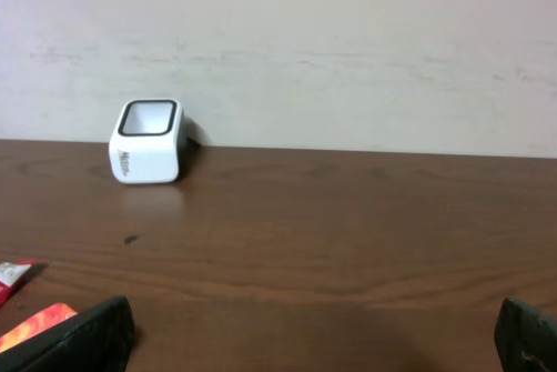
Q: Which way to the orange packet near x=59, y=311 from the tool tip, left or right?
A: Left
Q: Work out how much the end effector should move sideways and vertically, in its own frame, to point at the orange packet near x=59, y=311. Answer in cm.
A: Left 18.9 cm, then down 11.7 cm
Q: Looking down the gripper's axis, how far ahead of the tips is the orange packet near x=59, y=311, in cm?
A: ~13.5 cm
